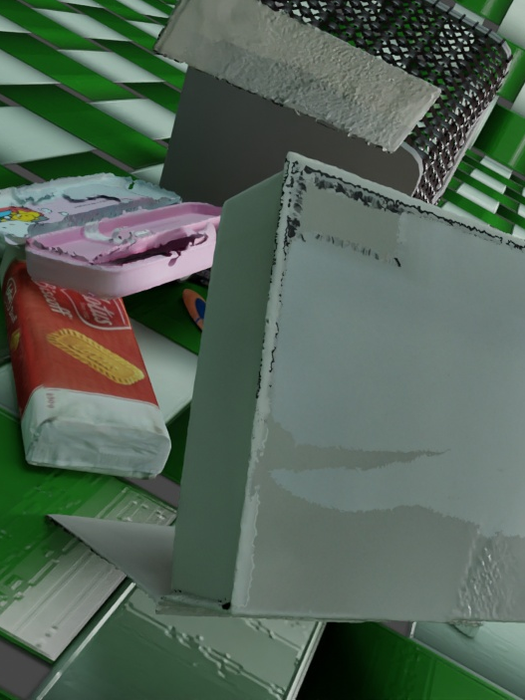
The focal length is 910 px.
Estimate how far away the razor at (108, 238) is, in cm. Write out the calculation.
Edge pixels: (33, 224), (209, 268)
Real size parallel to the image plane ≈ 15.1 cm
Apparent size = sqrt((209 - 33)^2 + (268 - 224)^2) = 181 px
Depth = focal length * real size / apparent size = 910 * 15.1 / 181 = 75.9 cm
